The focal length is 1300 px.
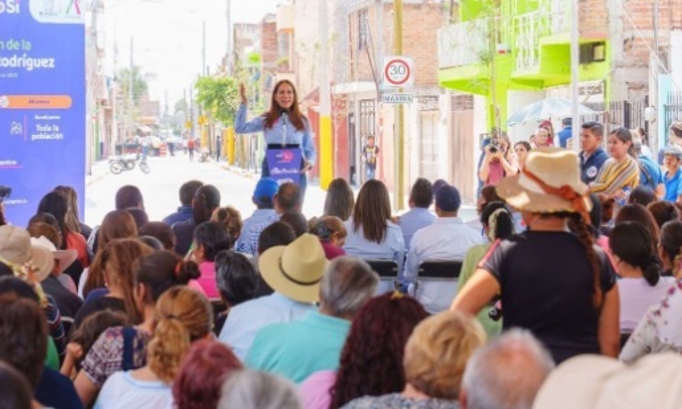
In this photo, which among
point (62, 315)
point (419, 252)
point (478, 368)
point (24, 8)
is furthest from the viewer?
point (24, 8)

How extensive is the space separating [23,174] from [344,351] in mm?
8201

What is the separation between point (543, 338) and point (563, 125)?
894 inches

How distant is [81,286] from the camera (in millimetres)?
7619

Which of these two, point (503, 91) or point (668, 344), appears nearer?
point (668, 344)

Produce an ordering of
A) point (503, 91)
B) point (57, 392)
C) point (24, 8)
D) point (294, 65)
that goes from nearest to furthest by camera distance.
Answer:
point (57, 392)
point (24, 8)
point (503, 91)
point (294, 65)

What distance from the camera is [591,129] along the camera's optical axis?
34.9 ft

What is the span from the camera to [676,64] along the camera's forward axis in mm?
23977

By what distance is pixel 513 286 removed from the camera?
204 inches

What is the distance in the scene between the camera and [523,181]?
5341 mm

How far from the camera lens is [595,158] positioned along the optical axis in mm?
10646

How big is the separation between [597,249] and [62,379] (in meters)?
2.36

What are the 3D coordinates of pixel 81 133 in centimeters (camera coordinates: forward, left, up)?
(1212, 244, 67)

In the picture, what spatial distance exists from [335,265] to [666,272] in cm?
277

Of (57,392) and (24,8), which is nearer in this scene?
(57,392)

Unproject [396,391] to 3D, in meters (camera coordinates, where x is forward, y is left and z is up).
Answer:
(4.24, -0.18, -0.61)

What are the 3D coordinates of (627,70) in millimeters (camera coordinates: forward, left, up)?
(25349, -5534, 2589)

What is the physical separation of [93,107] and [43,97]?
140ft

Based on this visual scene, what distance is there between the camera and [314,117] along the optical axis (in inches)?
2171

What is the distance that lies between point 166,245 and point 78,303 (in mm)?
1288

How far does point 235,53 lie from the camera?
249 ft

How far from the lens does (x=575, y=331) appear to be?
17.1ft

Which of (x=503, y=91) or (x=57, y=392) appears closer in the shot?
(x=57, y=392)
